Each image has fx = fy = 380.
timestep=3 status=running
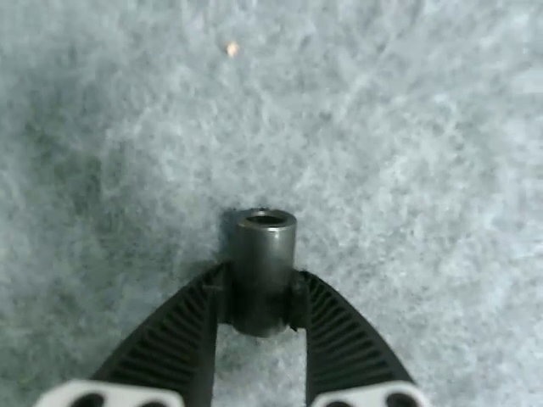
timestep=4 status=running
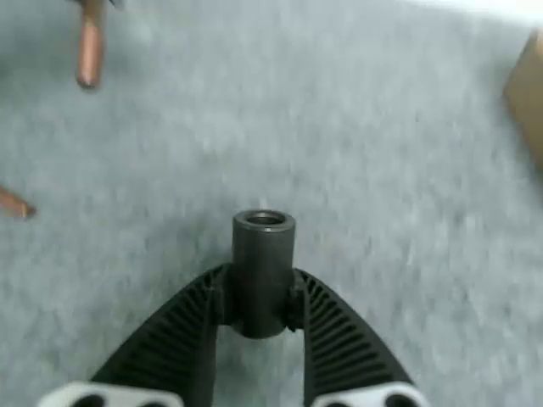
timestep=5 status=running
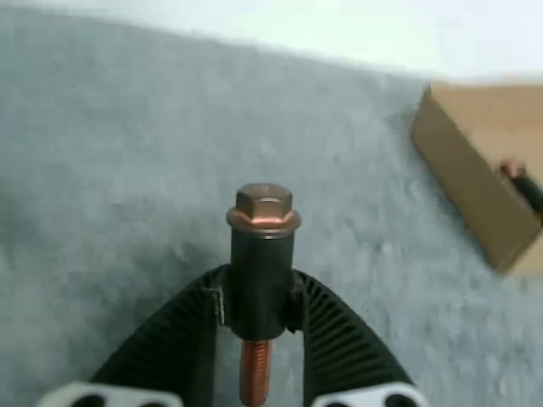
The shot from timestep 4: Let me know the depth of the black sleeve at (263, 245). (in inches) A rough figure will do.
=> roughly 4 inches
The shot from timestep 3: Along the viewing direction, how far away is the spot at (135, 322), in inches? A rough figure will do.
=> roughly 5 inches
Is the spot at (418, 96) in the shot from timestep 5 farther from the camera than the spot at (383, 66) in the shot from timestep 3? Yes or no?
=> yes
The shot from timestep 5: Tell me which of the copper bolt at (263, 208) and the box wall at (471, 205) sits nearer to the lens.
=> the copper bolt
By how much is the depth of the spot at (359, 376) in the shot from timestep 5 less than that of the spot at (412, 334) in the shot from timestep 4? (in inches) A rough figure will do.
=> 5 inches
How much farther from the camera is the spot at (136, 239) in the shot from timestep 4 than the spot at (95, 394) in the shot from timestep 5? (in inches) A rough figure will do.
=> 7 inches
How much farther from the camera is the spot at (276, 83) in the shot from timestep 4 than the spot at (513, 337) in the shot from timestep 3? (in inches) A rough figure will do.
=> 8 inches
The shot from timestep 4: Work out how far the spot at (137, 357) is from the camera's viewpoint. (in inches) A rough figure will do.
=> roughly 3 inches
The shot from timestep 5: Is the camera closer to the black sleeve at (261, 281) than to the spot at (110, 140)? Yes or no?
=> yes
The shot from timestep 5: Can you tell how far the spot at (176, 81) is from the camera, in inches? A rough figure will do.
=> roughly 15 inches
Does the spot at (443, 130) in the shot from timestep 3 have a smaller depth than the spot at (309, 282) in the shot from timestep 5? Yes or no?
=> yes
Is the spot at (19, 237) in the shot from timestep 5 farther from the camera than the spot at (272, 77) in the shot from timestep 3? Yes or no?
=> yes
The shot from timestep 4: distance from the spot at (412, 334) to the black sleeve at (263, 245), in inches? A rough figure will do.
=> roughly 5 inches
